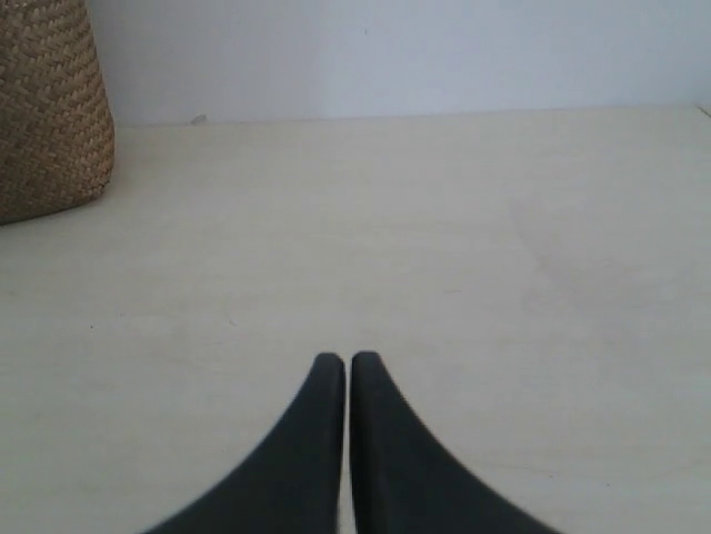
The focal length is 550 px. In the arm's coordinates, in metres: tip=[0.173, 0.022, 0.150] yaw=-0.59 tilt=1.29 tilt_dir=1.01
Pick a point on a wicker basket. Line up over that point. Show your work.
Wicker basket: pixel (56, 116)
Going straight down, the gripper lands: below the picture
Gap right in the picture ≈ -0.255 m
Gap up in the picture ≈ 0.361 m
Picture right, in the arm's axes = (cos(yaw), sin(yaw)) = (cos(-0.59), sin(-0.59)) = (0.831, -0.556)
Picture up, in the arm's axes = (-sin(yaw), cos(yaw)) = (0.556, 0.831)
Move = gap right * picture right + gap up * picture up = -0.255 * (0.831, -0.556) + 0.361 * (0.556, 0.831) = (-0.011, 0.442) m
New position = tip + move = (0.173, 0.022) + (-0.011, 0.442) = (0.162, 0.464) m
Distance to move = sqrt((-0.011)^2 + 0.442^2) = 0.442 m
Lined up already (within 0.02 m)? 0.442 >= 0.02, so no
